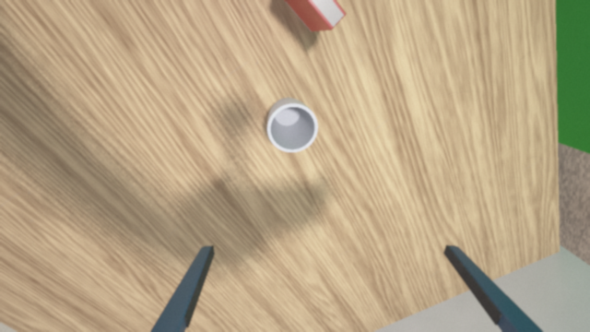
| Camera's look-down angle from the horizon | 63° |
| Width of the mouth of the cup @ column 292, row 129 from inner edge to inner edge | 1.8 in |
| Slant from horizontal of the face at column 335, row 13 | 0° |
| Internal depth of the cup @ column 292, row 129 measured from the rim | 2.4 in |
